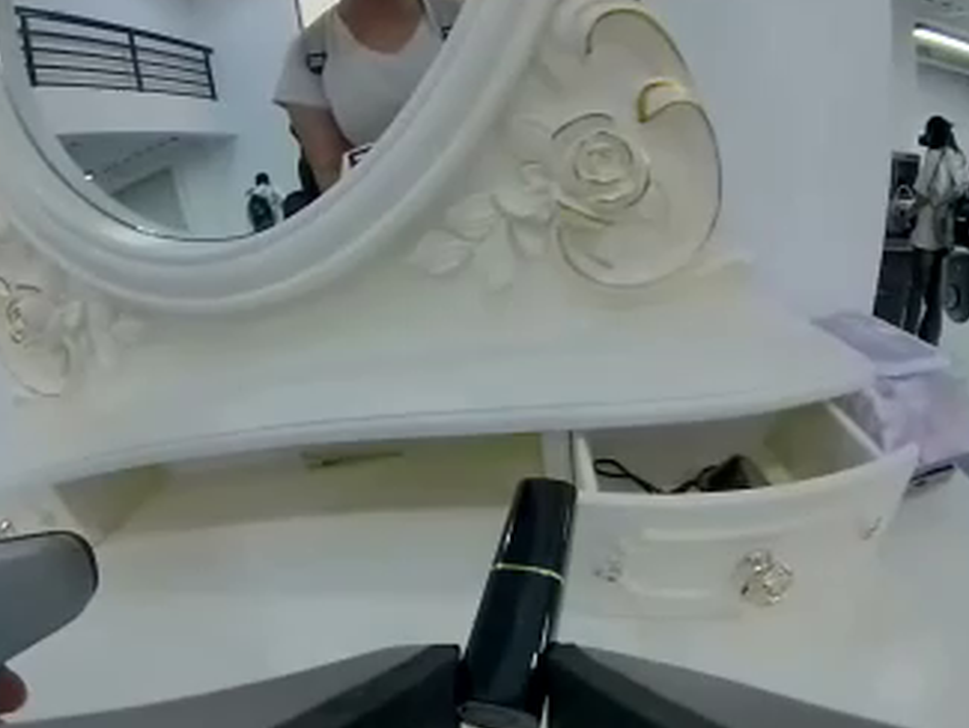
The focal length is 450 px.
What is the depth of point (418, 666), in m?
0.09
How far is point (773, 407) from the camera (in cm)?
19.9
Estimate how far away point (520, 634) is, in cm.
10.9
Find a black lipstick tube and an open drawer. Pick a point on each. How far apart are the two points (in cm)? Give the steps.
Black lipstick tube: pixel (517, 580), depth ≈ 11.8 cm
Open drawer: pixel (749, 538), depth ≈ 17.0 cm
Offset across the image ≈ 9.7 cm
Depth offset = 17.0 − 11.8 = 5.2 cm
Straight-line distance = √(offset across the image² + depth offset²) = √(9.7² + 5.2²) = 11.0 cm
